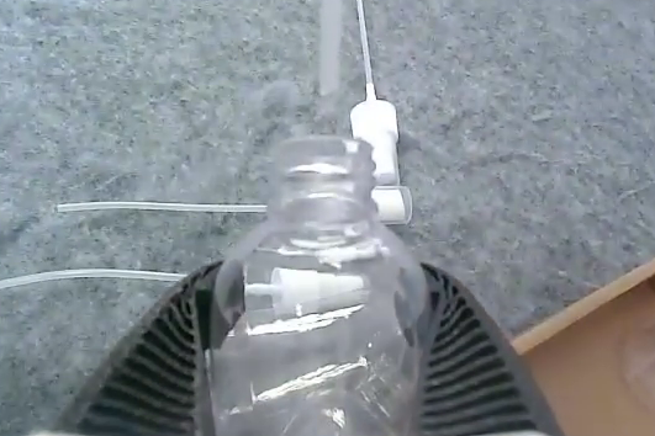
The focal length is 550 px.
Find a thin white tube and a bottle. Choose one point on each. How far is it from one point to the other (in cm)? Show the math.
Thin white tube: pixel (72, 274), depth ≈ 24.8 cm
Bottle: pixel (334, 415), depth ≈ 11.2 cm
Difference in the image plane ≈ 12.0 cm
Depth difference = 24.8 - 11.2 = 13.6 cm
Distance = √(difference in the image plane² + depth difference²) = √(12.0² + 13.6²) = 18.1 cm
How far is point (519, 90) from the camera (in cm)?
35.1
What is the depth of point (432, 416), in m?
0.089
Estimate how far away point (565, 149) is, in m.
0.336
